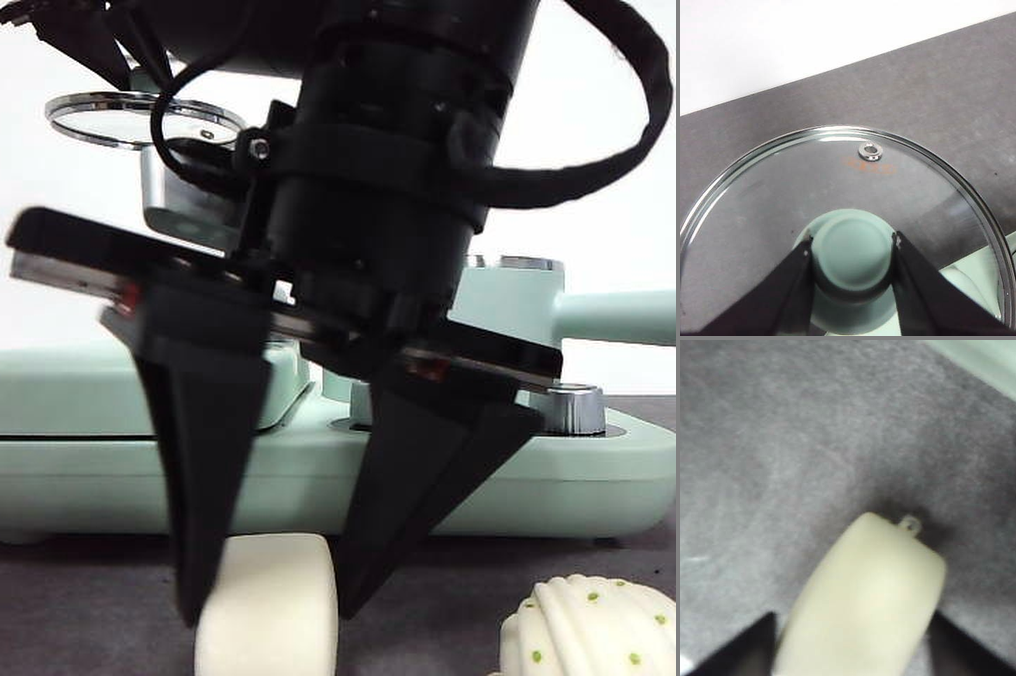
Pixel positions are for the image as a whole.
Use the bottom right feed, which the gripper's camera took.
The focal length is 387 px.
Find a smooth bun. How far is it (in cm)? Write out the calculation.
Location: (864, 613)
Endpoints: (808, 579), (917, 646)
Apparent size = √((917 - 808)² + (646 - 579)²) = 128 px
Actual size ≈ 3.7 cm
Distance from the camera = focal length × actual size / apparent size = 387 × 3.7 / 128 = 11.2 cm
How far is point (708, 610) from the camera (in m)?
0.151
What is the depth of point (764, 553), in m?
0.142
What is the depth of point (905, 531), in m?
0.124
